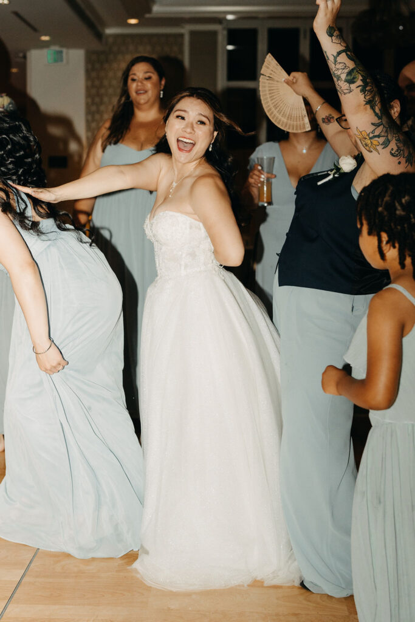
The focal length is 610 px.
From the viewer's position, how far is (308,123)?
2781 mm

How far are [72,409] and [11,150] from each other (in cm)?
96

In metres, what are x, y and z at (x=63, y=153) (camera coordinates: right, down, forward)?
(-1.89, -2.07, 7.96)

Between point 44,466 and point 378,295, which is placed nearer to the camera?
point 378,295

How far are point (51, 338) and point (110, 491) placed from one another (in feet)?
1.95

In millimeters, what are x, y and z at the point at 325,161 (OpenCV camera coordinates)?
(618, -782, 3158)

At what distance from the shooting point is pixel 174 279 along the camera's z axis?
7.11 feet

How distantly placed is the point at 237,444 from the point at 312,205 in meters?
0.81

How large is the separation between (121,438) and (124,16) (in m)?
6.03

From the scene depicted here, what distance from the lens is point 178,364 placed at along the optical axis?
2.06m

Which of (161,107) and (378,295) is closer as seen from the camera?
(378,295)

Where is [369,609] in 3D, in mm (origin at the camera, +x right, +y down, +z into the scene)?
(410, 755, 1529)

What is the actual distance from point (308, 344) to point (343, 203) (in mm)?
451

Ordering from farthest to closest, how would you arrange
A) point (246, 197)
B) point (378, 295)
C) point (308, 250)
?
point (246, 197) > point (308, 250) > point (378, 295)

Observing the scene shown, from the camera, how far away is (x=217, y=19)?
7.06 metres

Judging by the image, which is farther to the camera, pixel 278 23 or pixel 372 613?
pixel 278 23

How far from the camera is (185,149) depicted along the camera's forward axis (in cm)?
223

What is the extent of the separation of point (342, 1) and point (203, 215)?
5828 millimetres

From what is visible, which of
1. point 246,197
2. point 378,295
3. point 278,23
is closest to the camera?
point 378,295

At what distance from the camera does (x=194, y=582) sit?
6.37 ft

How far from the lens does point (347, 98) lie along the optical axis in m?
1.58

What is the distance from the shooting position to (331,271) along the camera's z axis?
6.13 feet

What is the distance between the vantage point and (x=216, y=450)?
201 centimetres
